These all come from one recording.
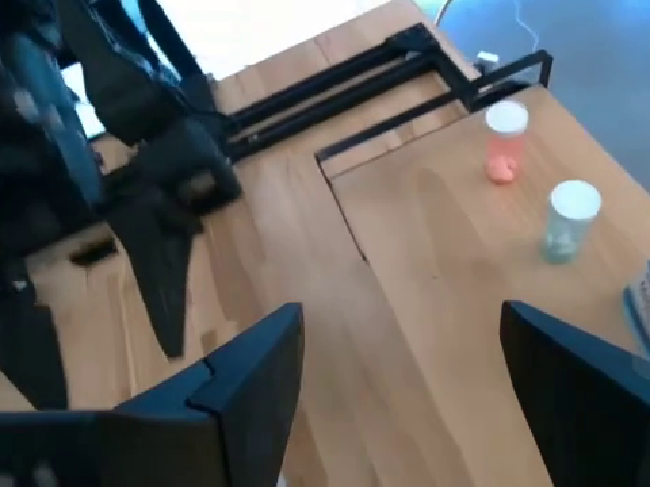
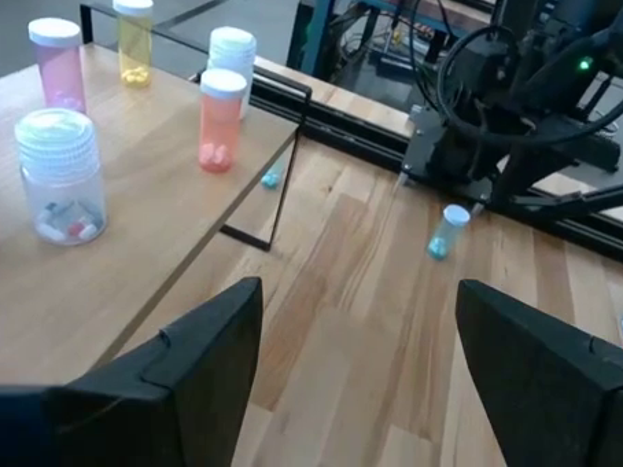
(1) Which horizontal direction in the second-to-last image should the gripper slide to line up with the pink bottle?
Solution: Right.
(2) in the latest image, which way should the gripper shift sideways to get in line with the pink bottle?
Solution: Left.
